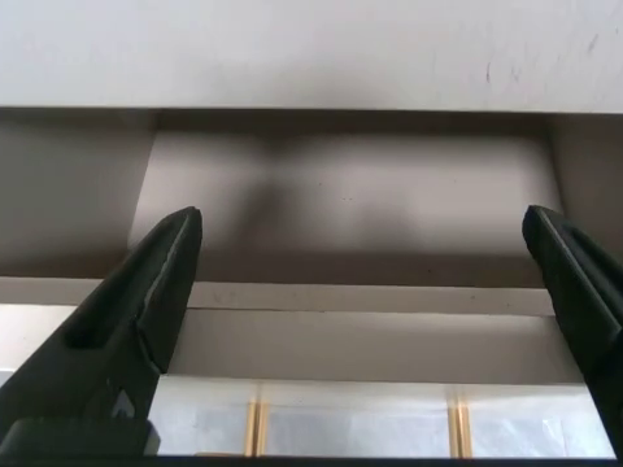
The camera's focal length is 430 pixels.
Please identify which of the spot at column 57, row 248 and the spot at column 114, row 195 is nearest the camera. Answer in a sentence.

In the depth comparison of the spot at column 57, row 248 and the spot at column 114, row 195, the closer one is the spot at column 57, row 248.

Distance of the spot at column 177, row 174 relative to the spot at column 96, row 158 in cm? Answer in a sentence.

In the real scene, the spot at column 96, row 158 and the spot at column 177, row 174 are separated by 7.9 cm, point to point.

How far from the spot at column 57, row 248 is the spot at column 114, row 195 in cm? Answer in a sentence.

The real-world distance between the spot at column 114, row 195 and the spot at column 57, row 248 is approximately 6.8 cm.

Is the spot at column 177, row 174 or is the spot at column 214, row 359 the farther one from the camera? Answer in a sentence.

Comparing how far the spot at column 177, row 174 and the spot at column 214, row 359 are from the camera, the farther is the spot at column 177, row 174.

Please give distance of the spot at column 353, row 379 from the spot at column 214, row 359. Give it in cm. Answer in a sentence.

The Euclidean distance from the spot at column 353, row 379 to the spot at column 214, row 359 measures 4.2 cm.

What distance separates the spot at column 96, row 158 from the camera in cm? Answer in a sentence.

The range from the camera to the spot at column 96, row 158 is 28.5 cm.

